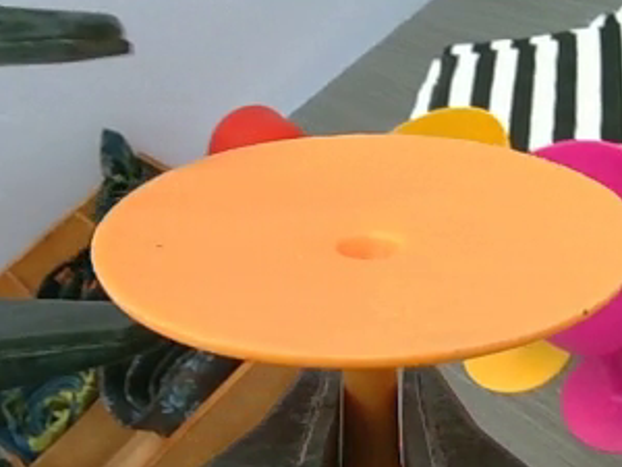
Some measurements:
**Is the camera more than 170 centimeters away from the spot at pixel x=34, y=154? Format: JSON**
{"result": false}

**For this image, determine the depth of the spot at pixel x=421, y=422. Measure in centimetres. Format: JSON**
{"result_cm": 10.7}

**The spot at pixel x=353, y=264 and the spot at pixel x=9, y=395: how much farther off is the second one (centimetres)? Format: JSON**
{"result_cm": 52.6}

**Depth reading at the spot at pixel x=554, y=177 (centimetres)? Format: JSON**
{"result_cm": 12.4}

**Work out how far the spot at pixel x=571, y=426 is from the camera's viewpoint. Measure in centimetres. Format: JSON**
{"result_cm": 46.1}

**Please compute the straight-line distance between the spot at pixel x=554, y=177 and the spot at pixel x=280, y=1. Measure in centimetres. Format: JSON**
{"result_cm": 77.9}

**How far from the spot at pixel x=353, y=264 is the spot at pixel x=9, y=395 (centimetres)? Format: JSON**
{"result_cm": 58.7}

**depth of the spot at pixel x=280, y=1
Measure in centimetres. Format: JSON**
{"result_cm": 86.5}

